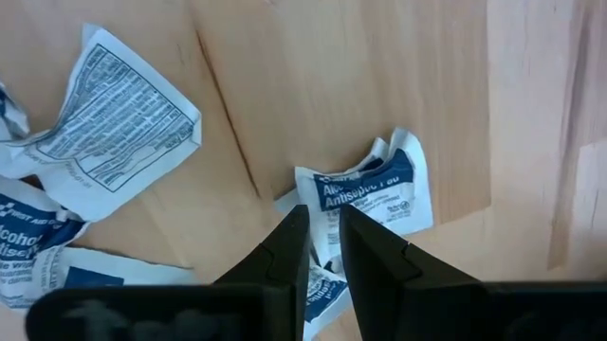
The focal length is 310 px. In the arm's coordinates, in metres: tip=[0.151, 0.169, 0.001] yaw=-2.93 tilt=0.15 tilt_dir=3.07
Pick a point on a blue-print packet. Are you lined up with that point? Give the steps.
Blue-print packet: at (365, 193)
Spot straight below the gripper: (328, 210)
Gap right in the picture: about 0.014 m
Gap up in the picture: about 0.006 m
Picture right, in the arm's axes = (cos(yaw), sin(yaw)) = (cos(-2.93), sin(-2.93)) = (-0.978, -0.210)
Picture up, in the arm's axes = (-sin(yaw), cos(yaw)) = (0.210, -0.978)
Move = gap right * picture right + gap up * picture up = 0.014 * (-0.978, -0.210) + 0.006 * (0.210, -0.978) = (-0.012, -0.009) m
New position = tip + move = (0.151, 0.169) + (-0.012, -0.009) = (0.139, 0.160) m
Distance to move = sqrt((-0.012)^2 + (-0.009)^2) = 0.015 m
Lined up (within 0.02 m)? 0.015 < 0.02, so yes
